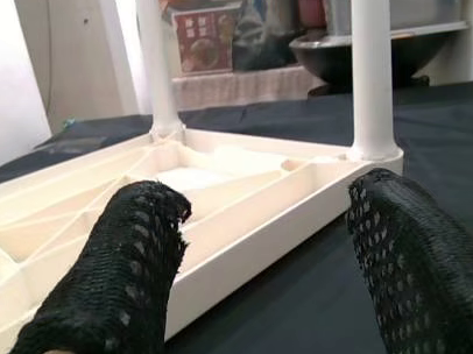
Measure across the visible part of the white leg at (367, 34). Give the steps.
Physical span ≈ 2.9 cm
Endpoints: (352, 35), (389, 34)
Span in pixels = √((389 − 352)² + (35 − 34)²) = 37 px
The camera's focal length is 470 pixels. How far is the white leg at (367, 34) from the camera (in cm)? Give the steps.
Depth = focal length × physical span ÷ span in pixels = 470 × 2.9 ÷ 37 = 36.8 cm
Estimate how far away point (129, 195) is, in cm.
9.2
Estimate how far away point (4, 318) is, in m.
0.255
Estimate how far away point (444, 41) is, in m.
0.902
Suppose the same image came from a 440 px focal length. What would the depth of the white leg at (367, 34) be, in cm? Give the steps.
Depth = focal length × physical span ÷ span in pixels = 440 × 2.9 ÷ 37 = 34.5 cm
